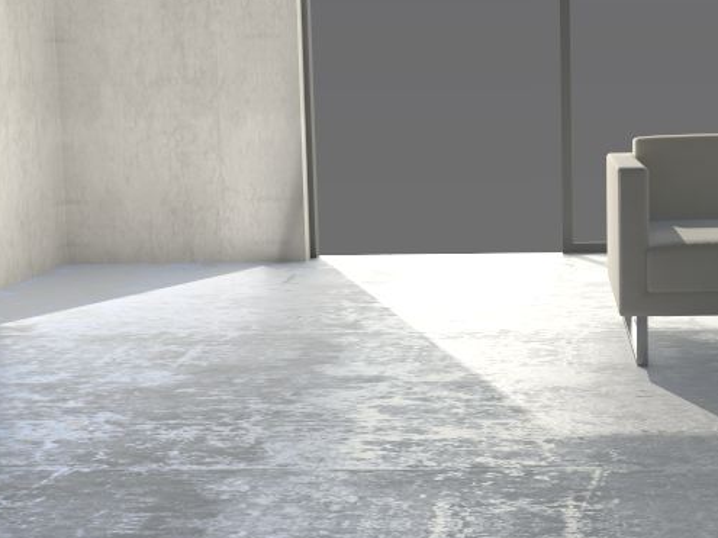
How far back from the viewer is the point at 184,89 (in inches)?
247

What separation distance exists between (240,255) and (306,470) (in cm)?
354

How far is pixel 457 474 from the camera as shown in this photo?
2811mm

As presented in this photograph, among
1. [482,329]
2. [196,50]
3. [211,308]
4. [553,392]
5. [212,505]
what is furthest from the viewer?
[196,50]

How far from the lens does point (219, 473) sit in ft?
9.51

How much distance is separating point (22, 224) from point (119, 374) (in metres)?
2.24

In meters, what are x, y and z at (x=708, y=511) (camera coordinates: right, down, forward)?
(0.69, 0.48, 2.51)

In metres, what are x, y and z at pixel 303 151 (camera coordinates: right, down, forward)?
(-0.27, -0.57, 6.29)

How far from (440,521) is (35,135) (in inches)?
162

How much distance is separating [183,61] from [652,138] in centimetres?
277

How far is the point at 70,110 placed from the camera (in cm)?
638

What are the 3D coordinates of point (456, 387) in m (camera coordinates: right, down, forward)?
(0.27, 0.33, 3.61)

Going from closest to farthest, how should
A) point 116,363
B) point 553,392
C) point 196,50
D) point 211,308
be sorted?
point 553,392, point 116,363, point 211,308, point 196,50

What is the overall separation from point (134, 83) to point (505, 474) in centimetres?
402

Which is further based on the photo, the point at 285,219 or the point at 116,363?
the point at 285,219

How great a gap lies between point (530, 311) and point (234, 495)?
2.23 meters

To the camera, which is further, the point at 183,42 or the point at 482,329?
the point at 183,42

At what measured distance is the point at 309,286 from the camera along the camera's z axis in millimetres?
5531

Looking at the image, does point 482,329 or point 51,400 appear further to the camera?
point 482,329

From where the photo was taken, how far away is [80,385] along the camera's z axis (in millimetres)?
3827

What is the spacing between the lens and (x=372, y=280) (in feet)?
18.5

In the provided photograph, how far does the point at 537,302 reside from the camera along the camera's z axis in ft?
16.2

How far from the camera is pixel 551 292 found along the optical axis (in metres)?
5.16
